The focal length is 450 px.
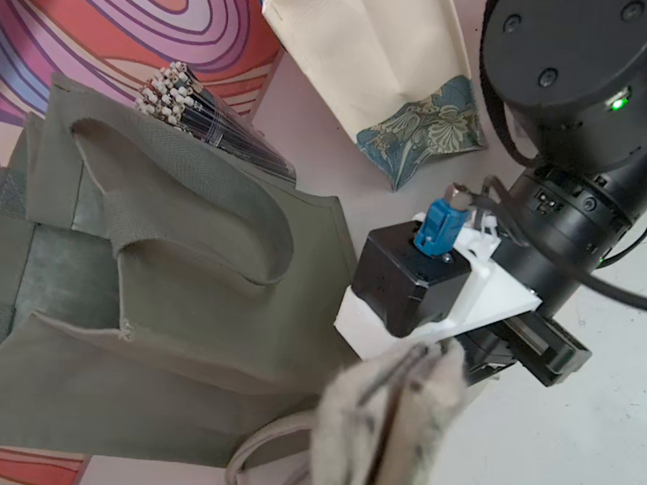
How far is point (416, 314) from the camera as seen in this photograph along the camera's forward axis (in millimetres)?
162

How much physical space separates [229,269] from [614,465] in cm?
33.3

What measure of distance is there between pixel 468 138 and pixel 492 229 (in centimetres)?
29.7

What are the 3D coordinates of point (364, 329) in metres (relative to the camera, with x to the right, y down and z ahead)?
(0.017, 0.034, 0.185)

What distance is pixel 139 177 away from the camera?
1.093ft

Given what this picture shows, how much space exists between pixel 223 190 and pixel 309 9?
5.55 inches

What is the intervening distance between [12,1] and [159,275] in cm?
37.3

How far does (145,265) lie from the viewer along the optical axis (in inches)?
11.44

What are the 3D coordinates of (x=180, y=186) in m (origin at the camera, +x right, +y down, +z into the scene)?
(-0.108, -0.038, 0.360)

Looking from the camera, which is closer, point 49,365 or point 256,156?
point 49,365

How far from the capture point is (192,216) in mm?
354

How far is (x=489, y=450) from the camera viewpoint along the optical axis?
378 millimetres

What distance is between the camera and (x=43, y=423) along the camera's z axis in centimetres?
32.1

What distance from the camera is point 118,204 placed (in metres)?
0.296

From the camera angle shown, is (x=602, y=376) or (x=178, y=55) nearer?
(x=602, y=376)

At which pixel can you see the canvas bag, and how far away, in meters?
(217,329), 0.321 meters

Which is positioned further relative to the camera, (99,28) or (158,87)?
(99,28)

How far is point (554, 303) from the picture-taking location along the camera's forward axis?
0.211 meters
